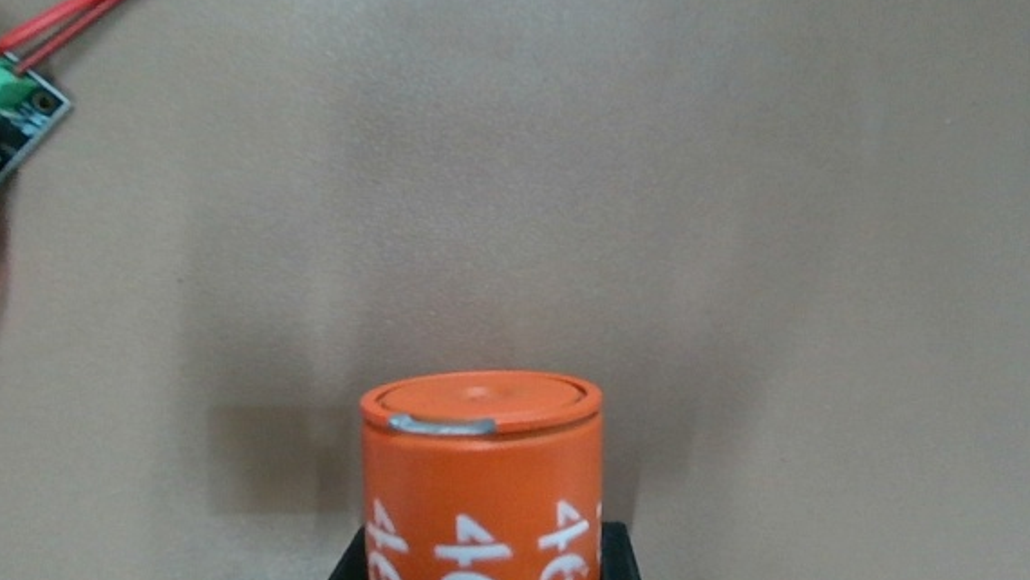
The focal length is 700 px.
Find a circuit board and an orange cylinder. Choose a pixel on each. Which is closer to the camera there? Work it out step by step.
Circuit board: pixel (8, 109), depth ≈ 13.3 cm
Orange cylinder: pixel (481, 461), depth ≈ 10.9 cm
Depths: 10.9 < 13.3
Closer to the camera: orange cylinder
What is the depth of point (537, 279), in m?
0.154
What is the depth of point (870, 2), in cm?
16.0
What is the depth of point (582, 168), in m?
0.154
